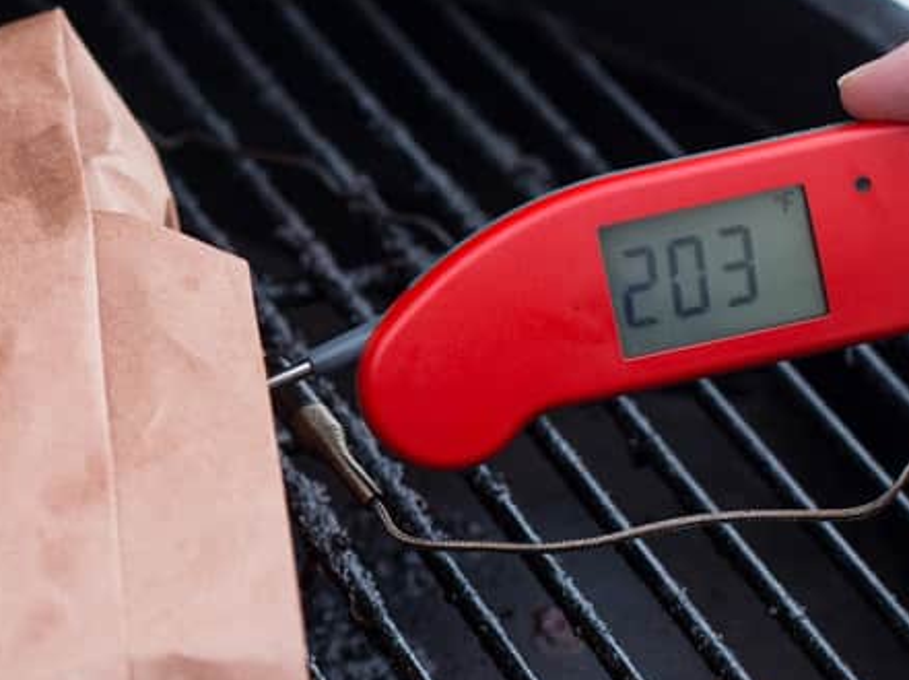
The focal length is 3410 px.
Give me the longest visible dimension of the thermometer display screen. Round it. Tell me briefly.
I'd guess 4 centimeters.
